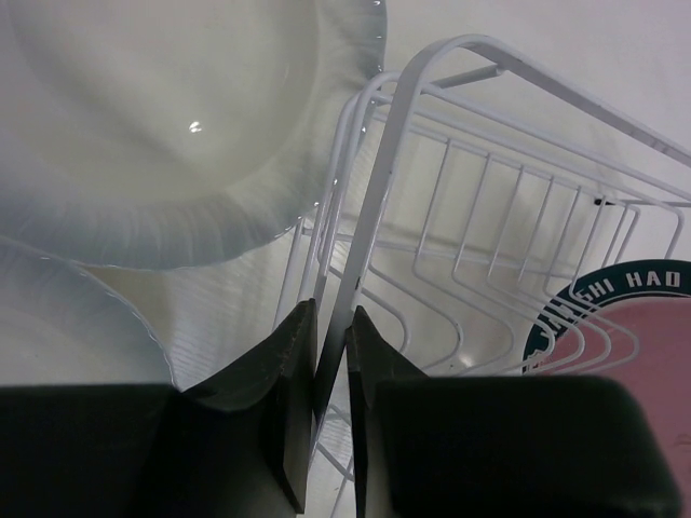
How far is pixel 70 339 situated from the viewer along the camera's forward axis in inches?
7.17

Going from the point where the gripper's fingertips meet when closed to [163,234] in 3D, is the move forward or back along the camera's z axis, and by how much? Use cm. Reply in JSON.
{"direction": "forward", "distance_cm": 2.9}

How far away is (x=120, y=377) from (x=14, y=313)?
5.0 cm

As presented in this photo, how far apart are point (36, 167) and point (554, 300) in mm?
318

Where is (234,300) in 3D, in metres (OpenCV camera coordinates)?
(-0.061, 0.022, 0.226)

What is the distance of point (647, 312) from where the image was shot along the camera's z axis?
10.56 inches

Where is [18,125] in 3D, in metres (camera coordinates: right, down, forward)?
(-0.118, -0.048, 0.149)

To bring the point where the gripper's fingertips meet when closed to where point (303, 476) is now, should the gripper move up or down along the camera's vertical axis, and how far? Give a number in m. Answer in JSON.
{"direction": "down", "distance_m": 0.036}

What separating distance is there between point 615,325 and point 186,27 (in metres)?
0.299

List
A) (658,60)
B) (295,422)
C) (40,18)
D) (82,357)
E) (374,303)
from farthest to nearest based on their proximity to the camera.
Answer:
(658,60)
(374,303)
(82,357)
(40,18)
(295,422)

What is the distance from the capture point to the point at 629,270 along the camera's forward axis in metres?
0.279

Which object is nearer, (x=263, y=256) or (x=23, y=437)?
(x=23, y=437)

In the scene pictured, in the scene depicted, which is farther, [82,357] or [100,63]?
[82,357]

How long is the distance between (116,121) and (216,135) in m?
0.040

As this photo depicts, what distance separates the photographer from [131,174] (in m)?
0.175

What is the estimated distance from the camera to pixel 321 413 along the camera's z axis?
12.7 cm

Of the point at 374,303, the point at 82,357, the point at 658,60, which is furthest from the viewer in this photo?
the point at 658,60

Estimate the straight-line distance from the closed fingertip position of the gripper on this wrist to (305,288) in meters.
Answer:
0.082

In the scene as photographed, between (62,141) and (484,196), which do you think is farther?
(484,196)

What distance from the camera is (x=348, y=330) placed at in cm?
11.6

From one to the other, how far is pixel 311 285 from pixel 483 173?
13.4 cm

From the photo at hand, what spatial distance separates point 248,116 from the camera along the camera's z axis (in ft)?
0.630

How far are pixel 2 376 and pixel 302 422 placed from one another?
161 millimetres

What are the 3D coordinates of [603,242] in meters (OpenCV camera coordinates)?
(0.211, -0.014, 0.350)

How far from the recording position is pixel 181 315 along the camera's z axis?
0.216 m

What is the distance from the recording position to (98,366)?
19.0 centimetres

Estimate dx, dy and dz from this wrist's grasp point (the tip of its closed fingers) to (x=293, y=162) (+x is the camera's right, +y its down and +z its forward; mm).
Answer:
(-20, -64, 50)
